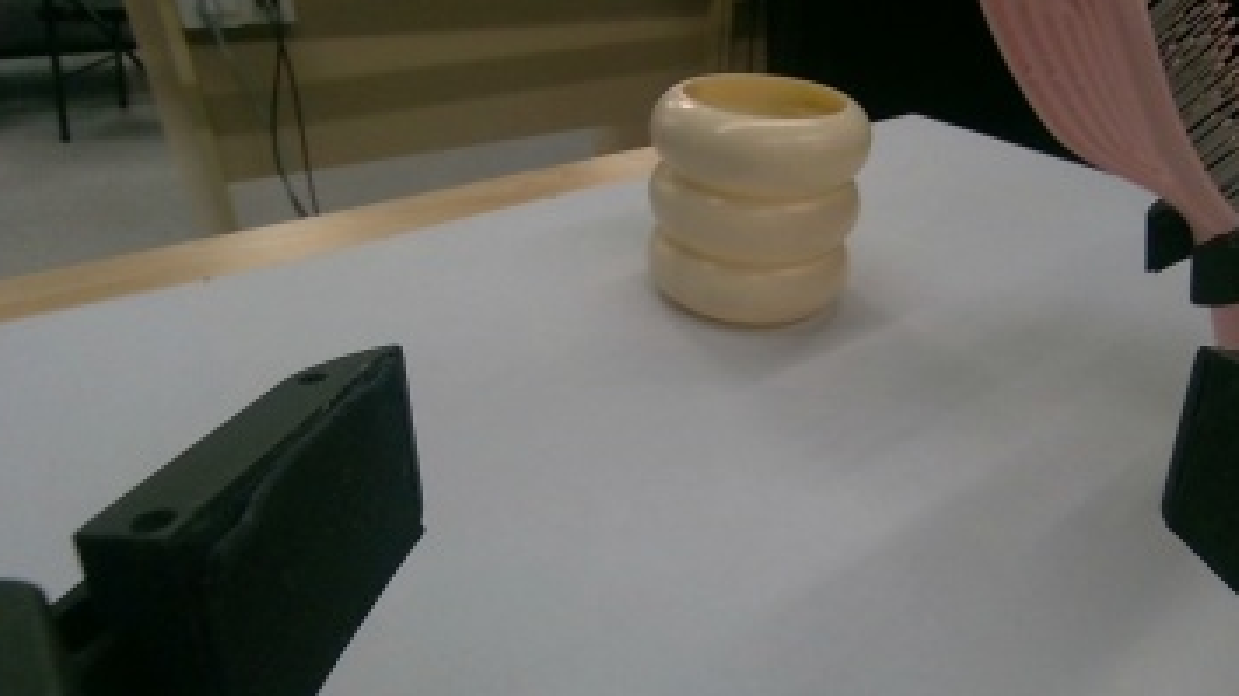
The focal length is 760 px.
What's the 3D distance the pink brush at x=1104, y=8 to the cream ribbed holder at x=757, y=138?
Roughly 146 mm.
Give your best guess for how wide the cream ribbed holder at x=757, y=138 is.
Roughly 98 mm.
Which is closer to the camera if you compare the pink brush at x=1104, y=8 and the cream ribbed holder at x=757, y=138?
The pink brush.
